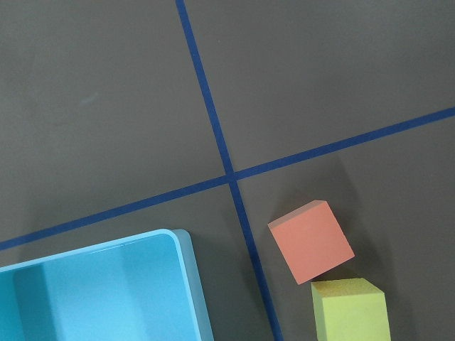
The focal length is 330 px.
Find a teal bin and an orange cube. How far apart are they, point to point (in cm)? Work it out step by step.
Teal bin: pixel (131, 288), depth ~ 38.3 cm
Orange cube: pixel (311, 241), depth ~ 32.1 cm
Offset in the image plane ~ 20.4 cm
Depth offset = 38.3 - 32.1 = 6.2 cm
Total distance = sqrt(offset in the image plane**2 + depth offset**2) = sqrt(20.4**2 + 6.2**2) = 21.3 cm
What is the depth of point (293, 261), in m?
0.32
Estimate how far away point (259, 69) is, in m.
0.40
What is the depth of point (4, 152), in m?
0.41
